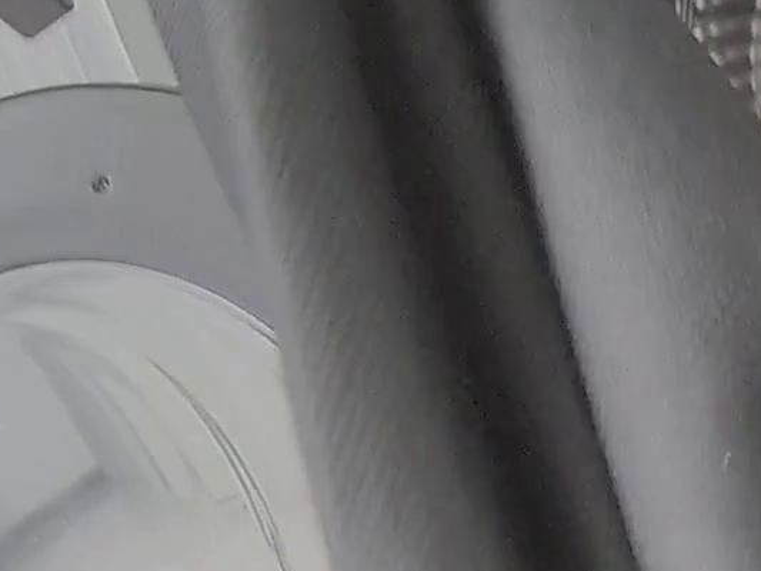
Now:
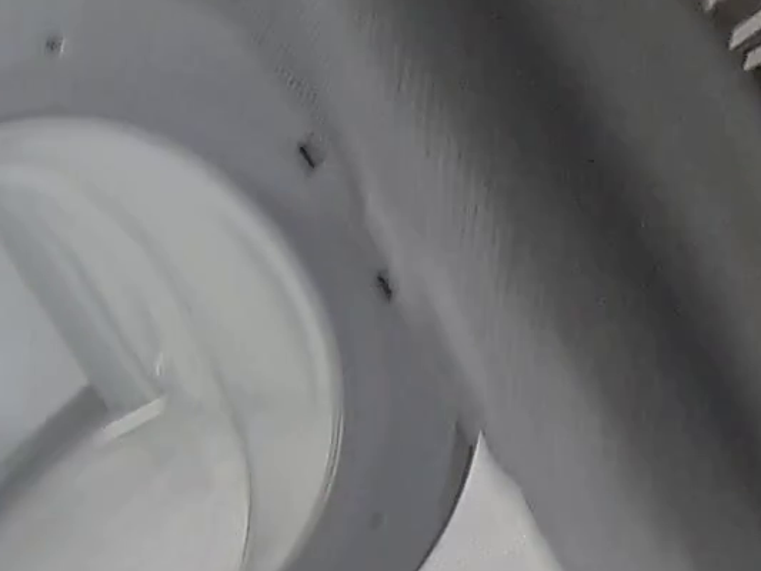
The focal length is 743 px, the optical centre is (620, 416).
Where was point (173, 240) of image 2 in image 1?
[228, 403]
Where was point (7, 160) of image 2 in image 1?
[47, 306]
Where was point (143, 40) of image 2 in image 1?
[199, 185]
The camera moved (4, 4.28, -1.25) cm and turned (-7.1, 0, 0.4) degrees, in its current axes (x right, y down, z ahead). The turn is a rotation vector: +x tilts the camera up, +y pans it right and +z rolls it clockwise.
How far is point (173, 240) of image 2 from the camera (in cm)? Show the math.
In image 1: (228, 403)
Lens distortion: too large to triangulate
Depth ≈ 32.7 cm
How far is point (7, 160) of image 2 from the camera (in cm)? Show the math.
In image 1: (47, 306)
Lens distortion: too large to triangulate
Depth ≈ 29.1 cm
